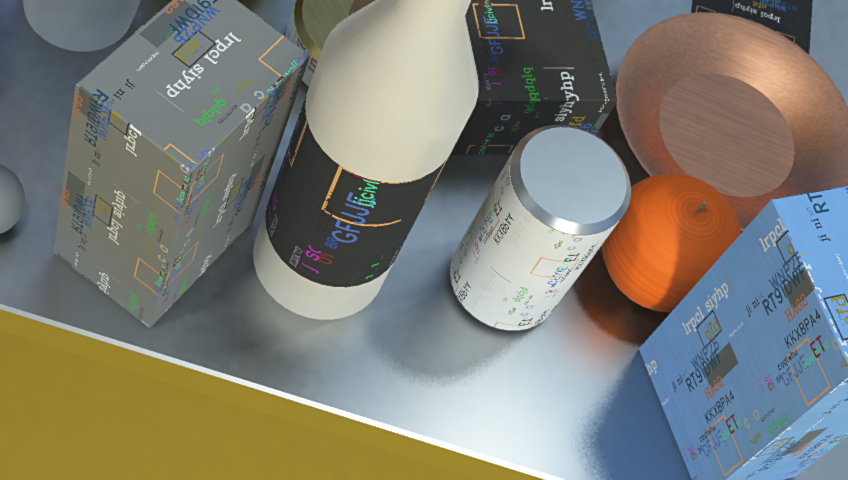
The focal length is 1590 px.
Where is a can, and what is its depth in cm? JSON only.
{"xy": [539, 226], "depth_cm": 80.8}
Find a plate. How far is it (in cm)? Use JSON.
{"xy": [732, 110], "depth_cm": 102.5}
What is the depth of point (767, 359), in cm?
80.1
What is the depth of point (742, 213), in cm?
97.5
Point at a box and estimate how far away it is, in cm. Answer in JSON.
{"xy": [173, 149], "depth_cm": 71.5}
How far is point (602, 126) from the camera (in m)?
0.996
